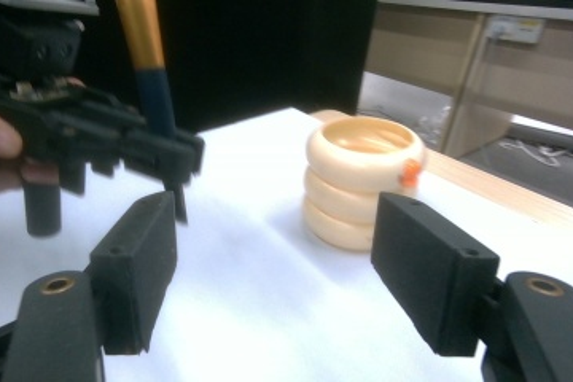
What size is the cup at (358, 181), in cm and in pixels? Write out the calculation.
Physical size ≈ 13.1 cm
Endpoints: (342, 248), (374, 118)
Apparent size = √((374 − 342)² + (248 − 118)²) = 134 px
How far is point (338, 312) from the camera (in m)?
0.271
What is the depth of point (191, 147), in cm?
20.4
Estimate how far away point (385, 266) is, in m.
0.095
